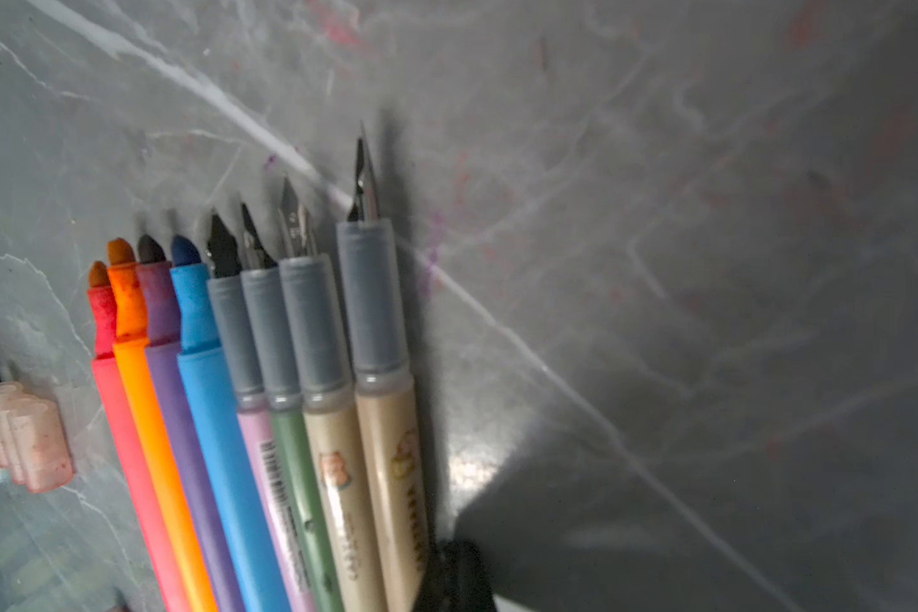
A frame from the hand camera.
If the photo is flipped horizontally, on which side of the outermost beige pen located at (394, 469) would the blue pen located at (238, 469) appear: right or left? Return JSON.
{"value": "right"}

If this image were rotated 180 degrees, on which side of the outermost beige pen located at (394, 469) would the blue pen located at (238, 469) be, right or left? Return JSON.
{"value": "right"}

